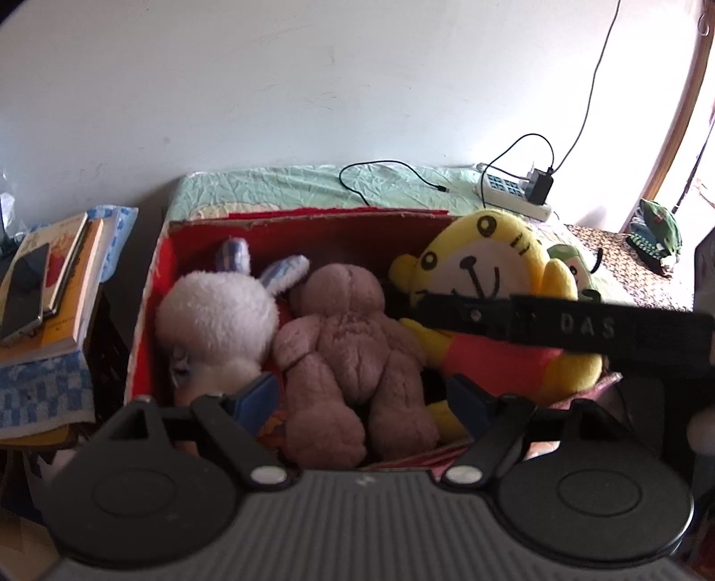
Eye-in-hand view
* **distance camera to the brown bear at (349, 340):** 20 cm
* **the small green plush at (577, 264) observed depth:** 39 cm
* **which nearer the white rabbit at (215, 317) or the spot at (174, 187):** the white rabbit at (215, 317)
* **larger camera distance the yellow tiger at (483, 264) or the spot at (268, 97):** the spot at (268, 97)
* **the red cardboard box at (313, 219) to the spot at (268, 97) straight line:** 40 cm
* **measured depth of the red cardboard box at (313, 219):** 25 cm
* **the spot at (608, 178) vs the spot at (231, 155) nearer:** the spot at (231, 155)
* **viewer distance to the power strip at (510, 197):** 61 cm
